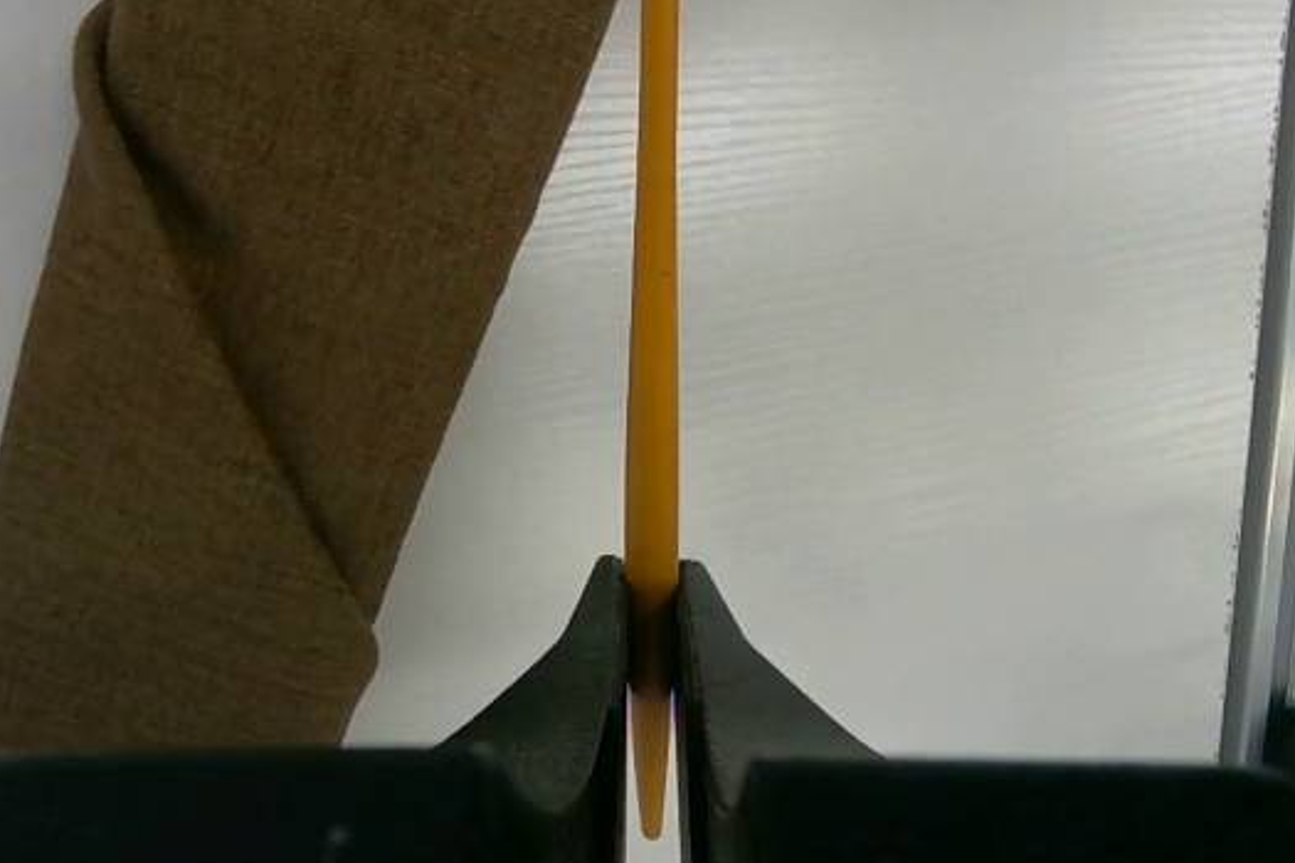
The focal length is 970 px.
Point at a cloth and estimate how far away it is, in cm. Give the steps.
Pixel: (334, 65)
Edges: (55, 229), (465, 378)
Apparent size = sqrt((465 - 55)^2 + (378 - 229)^2) = 436 px
Physical size: about 8.9 cm
Depth = focal length * physical size / apparent size = 970 * 8.9 / 436 = 19.8 cm
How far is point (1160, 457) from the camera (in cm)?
31.3
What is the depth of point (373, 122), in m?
0.20
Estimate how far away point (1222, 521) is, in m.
0.33
